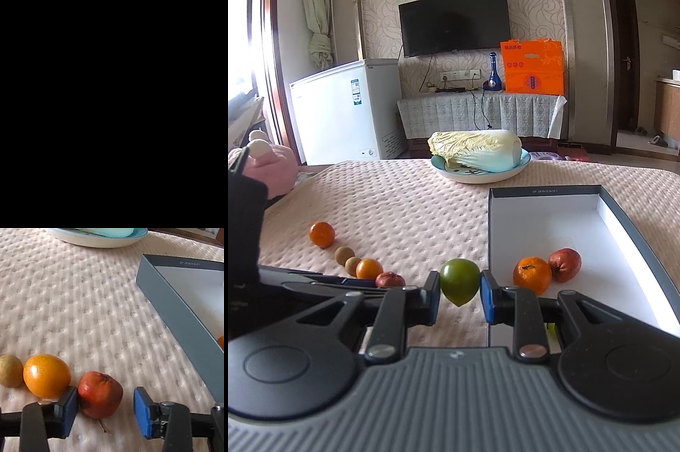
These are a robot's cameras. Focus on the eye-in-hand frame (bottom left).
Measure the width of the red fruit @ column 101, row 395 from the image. Around 2.8 centimeters, I'd say.
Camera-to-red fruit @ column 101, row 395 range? 13.9 centimeters.
